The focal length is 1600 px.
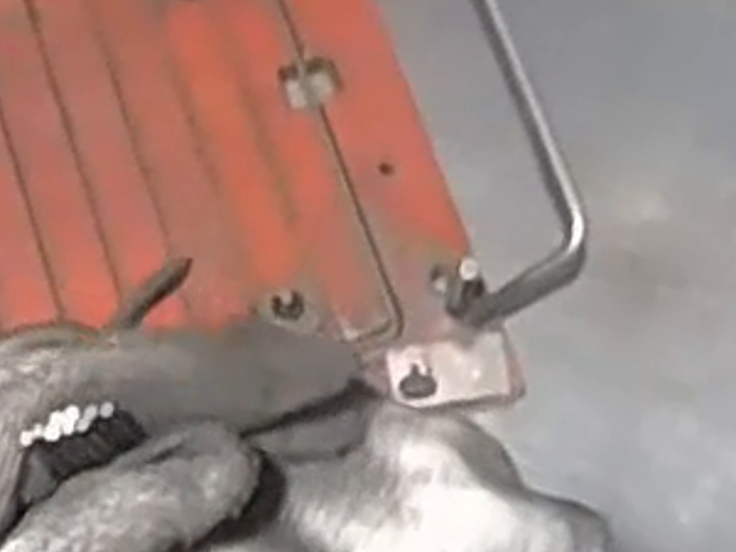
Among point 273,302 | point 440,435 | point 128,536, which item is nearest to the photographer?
point 128,536

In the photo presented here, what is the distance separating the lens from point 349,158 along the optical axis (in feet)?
1.763

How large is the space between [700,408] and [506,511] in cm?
16.4

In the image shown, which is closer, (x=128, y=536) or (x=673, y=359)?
(x=128, y=536)

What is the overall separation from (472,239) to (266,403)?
19.1cm

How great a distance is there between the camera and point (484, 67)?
54.6 centimetres

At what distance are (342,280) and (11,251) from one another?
0.109m

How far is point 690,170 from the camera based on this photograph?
552 mm

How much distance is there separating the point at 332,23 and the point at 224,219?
3.16 inches

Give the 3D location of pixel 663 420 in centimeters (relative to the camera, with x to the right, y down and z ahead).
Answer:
(9.4, 4.7, 52.4)

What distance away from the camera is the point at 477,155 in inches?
21.23

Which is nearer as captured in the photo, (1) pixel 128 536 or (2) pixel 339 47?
(1) pixel 128 536

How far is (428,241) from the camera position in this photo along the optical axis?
52.9 centimetres

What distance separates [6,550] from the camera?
331 millimetres

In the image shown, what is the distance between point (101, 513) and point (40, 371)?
0.033 m

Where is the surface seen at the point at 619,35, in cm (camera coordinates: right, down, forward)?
(8.4, -8.1, 56.2)

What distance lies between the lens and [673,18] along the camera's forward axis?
0.565 m

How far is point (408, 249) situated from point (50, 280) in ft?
0.386

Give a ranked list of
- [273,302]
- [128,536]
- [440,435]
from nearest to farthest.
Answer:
[128,536] < [440,435] < [273,302]

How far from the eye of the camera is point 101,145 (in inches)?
21.06

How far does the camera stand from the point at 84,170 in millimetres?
531

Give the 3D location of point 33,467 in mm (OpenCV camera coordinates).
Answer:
(-70, 40, 329)

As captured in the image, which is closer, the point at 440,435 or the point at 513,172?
the point at 440,435
